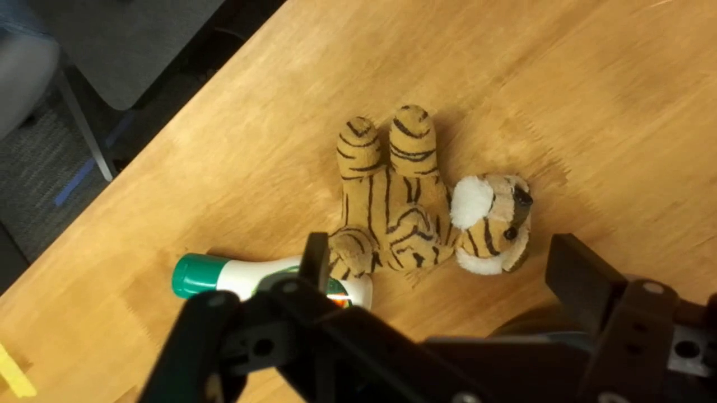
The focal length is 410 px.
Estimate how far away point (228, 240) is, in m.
0.334
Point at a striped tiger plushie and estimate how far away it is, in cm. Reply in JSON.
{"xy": [411, 221], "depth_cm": 20.6}
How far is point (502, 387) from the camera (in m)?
0.082
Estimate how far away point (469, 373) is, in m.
0.086
